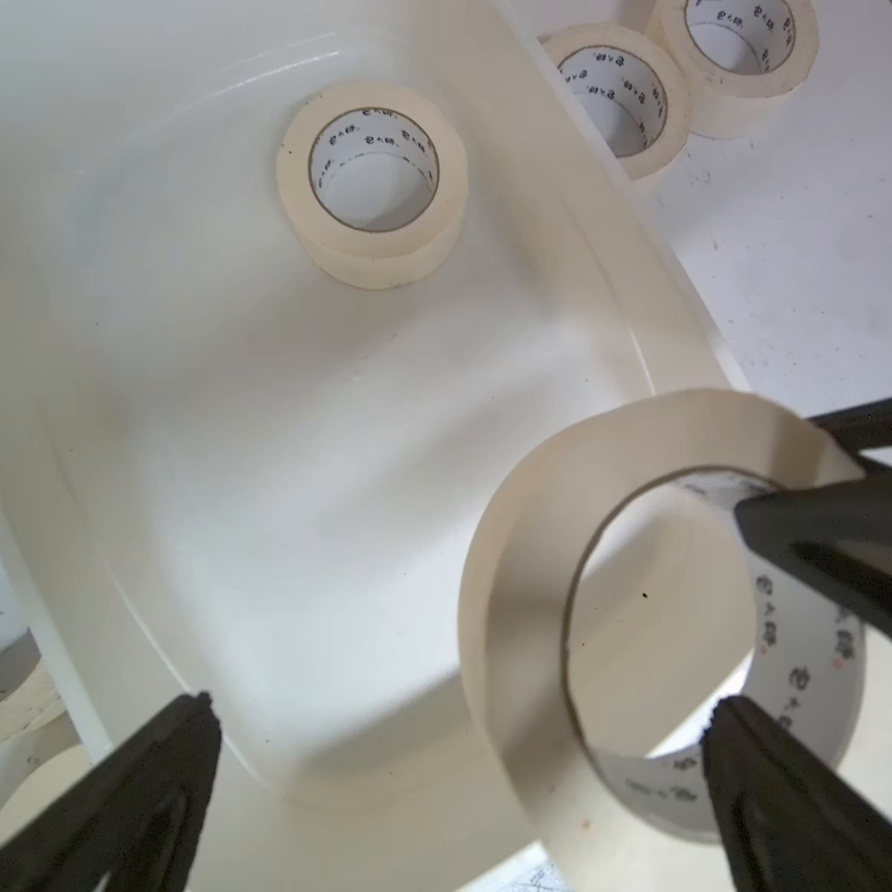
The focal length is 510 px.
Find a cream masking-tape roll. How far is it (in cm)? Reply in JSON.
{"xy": [371, 155], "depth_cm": 35.5}
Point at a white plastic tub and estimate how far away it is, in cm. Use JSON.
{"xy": [239, 438], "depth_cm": 31.5}
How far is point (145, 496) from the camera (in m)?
0.304
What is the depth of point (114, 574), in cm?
25.7
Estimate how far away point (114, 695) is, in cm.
21.8
